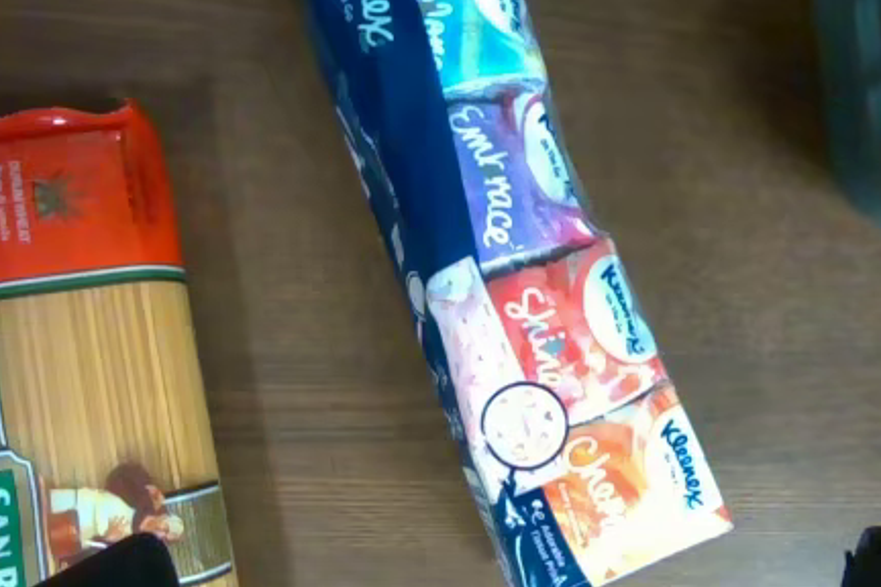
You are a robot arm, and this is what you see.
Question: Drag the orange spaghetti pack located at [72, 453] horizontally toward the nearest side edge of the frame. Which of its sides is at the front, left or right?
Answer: left

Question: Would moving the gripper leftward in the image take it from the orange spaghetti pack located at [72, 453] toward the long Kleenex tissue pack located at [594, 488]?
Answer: no

